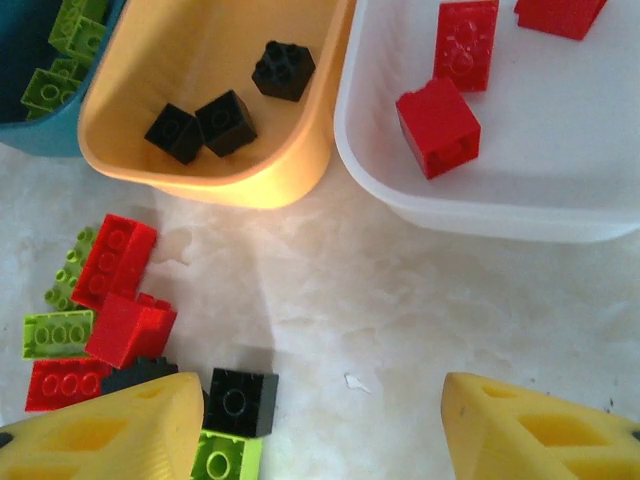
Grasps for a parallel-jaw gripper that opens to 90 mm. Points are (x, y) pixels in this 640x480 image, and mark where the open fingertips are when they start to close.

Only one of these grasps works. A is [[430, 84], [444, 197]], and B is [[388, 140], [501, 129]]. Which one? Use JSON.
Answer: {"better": "A", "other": "blocked"}

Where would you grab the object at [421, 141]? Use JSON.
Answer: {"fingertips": [[405, 173], [484, 123]]}

